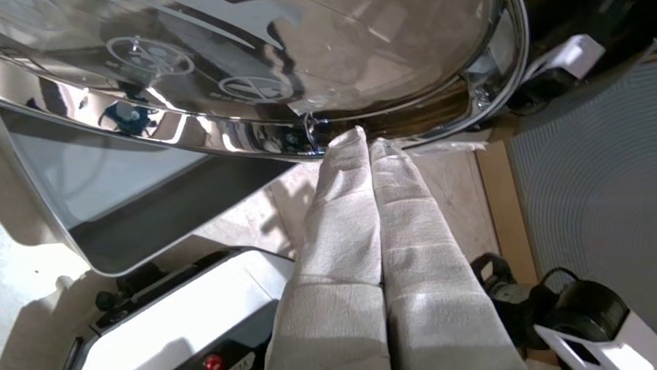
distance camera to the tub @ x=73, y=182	0.777 m.
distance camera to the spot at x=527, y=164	1.382 m.
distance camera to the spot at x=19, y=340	0.731 m.
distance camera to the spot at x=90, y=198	0.797 m.
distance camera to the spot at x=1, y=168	0.726 m.
